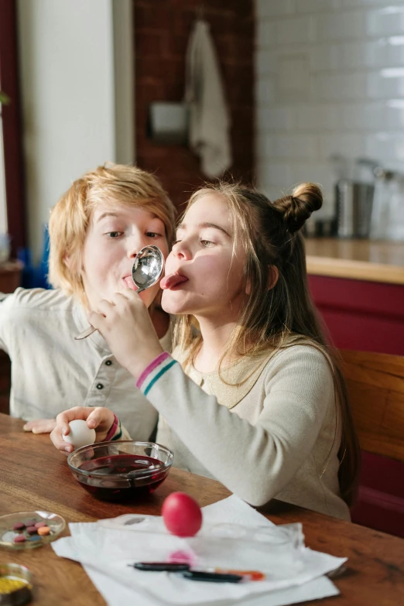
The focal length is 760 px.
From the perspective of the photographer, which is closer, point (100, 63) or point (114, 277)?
point (114, 277)

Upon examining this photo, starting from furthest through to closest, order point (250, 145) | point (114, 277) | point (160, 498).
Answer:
point (250, 145) → point (114, 277) → point (160, 498)

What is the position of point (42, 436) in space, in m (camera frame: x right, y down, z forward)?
(-0.27, 0.23, 1.29)

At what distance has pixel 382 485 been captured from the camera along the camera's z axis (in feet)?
7.45

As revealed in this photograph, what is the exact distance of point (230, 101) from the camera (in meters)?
3.50

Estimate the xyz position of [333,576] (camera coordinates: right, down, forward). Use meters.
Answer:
(0.14, 0.29, 0.80)

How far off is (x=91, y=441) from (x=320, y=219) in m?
2.10

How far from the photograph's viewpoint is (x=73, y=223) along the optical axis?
64.2 inches

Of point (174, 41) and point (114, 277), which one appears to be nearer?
point (114, 277)

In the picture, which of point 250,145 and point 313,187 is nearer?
point 313,187

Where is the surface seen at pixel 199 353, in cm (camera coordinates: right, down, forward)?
(-1, 9, 141)

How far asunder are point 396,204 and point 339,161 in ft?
1.18

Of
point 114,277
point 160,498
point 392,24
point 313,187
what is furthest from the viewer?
point 392,24

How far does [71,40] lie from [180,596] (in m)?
2.82

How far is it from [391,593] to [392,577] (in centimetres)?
3

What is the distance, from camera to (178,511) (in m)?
0.84

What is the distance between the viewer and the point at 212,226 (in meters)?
1.26

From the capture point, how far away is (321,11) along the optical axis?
3207mm

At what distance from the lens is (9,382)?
117 inches

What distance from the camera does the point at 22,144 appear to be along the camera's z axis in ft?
11.0

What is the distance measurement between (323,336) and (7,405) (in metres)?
1.99

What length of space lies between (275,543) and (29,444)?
0.55m

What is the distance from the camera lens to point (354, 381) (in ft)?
4.43
